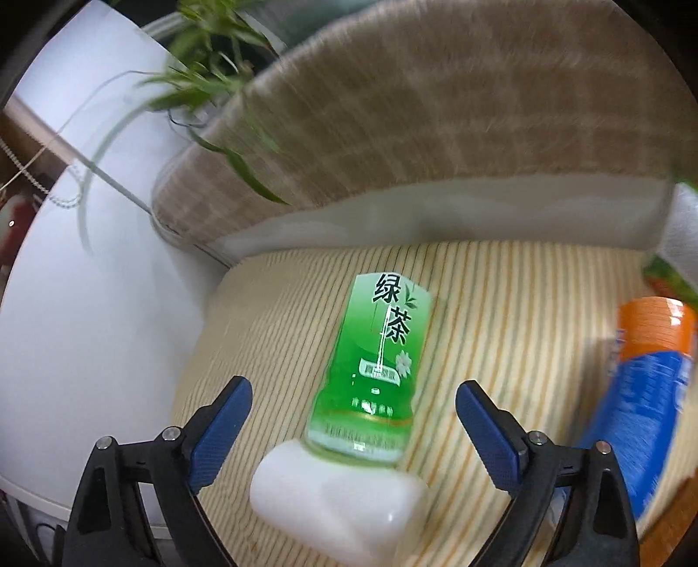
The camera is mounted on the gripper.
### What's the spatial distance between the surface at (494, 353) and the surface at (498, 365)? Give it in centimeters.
Roughly 0.9 cm.

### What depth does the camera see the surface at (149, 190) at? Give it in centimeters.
Depth: 34.9 cm.

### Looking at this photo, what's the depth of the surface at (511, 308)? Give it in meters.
It's roughly 0.171 m from the lens.

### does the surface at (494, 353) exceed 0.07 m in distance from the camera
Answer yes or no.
Yes.

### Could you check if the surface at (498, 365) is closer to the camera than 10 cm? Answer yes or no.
No.

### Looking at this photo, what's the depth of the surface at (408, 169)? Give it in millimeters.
Close to 184 mm.

